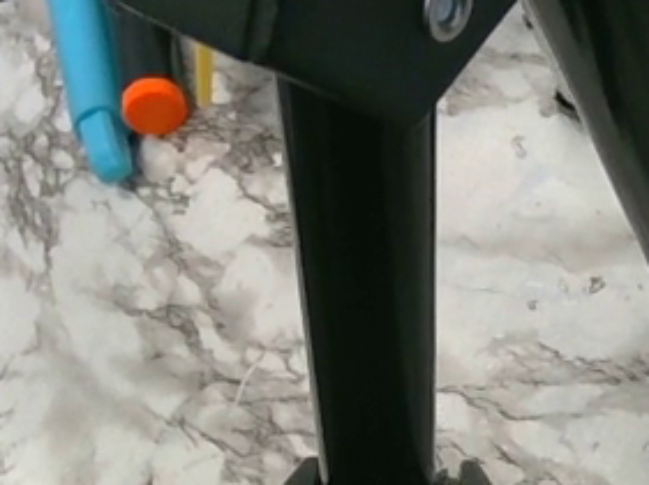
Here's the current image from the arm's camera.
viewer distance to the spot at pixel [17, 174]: 57 centimeters.
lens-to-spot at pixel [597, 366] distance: 32 centimeters.
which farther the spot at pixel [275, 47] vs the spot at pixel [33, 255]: The spot at pixel [33, 255].
